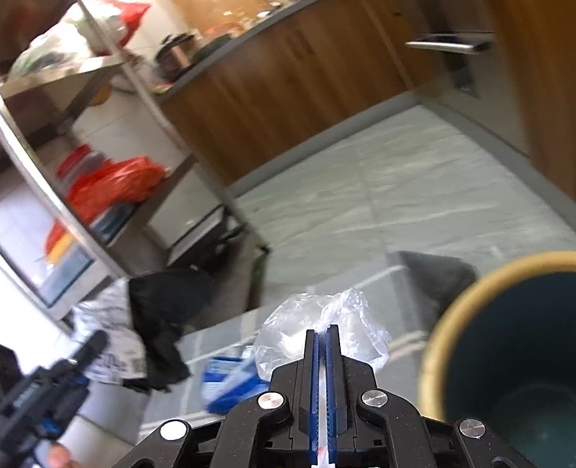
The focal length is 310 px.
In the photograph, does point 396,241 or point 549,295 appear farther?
point 396,241

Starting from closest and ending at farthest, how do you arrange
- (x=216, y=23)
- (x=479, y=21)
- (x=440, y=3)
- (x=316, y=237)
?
1. (x=479, y=21)
2. (x=440, y=3)
3. (x=316, y=237)
4. (x=216, y=23)

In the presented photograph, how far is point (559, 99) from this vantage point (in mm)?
327

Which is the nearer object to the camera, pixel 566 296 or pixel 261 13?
pixel 566 296

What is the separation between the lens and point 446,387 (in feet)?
0.78

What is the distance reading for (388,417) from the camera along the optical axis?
6.3 centimetres

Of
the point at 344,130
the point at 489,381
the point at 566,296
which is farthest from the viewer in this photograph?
the point at 344,130

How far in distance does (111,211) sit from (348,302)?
616 millimetres

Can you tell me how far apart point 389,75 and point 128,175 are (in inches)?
53.65

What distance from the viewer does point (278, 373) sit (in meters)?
0.09

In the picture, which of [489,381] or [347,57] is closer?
[489,381]

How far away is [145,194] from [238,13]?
1760 millimetres

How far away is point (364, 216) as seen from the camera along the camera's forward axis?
0.98m

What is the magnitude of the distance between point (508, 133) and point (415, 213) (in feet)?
1.16

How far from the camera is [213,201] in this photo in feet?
5.30

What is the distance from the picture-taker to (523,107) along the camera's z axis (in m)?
0.47

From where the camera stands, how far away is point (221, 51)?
4.592 ft

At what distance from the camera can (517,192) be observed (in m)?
0.65

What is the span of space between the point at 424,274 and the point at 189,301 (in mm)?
332

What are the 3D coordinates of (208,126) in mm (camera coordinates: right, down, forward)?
(-456, -605, 1654)

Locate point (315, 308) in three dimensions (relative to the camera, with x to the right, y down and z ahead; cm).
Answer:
(1.3, 3.4, 14.2)

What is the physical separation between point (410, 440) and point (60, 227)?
2.475 feet

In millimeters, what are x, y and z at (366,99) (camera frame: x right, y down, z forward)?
(395, -717, 1502)
